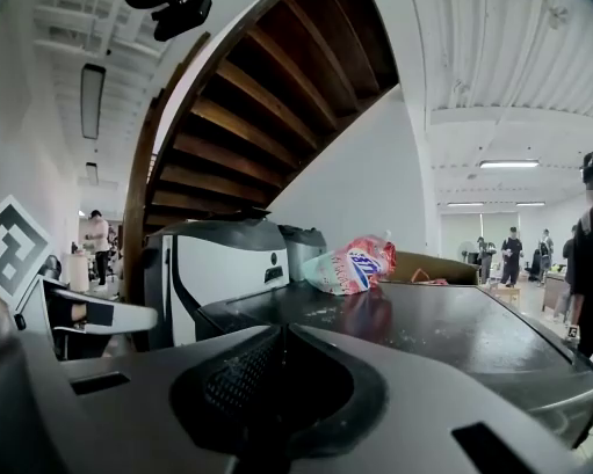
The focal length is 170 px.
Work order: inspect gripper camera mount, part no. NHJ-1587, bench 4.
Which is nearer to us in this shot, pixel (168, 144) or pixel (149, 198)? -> Pixel (168, 144)
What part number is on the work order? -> The part number is NHJ-1587.
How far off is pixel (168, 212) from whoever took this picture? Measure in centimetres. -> 153 cm
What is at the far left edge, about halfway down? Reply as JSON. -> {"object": "black-and-white square marker"}
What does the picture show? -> A wide-angle view of a bright white room with a curved wooden staircase overhead, a crumpled printed packet on a dark glossy surface, and several people in the background.
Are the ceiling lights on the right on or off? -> Switched on
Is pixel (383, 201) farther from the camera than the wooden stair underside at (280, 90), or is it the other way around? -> Pixel (383, 201)
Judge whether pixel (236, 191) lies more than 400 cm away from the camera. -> Nope
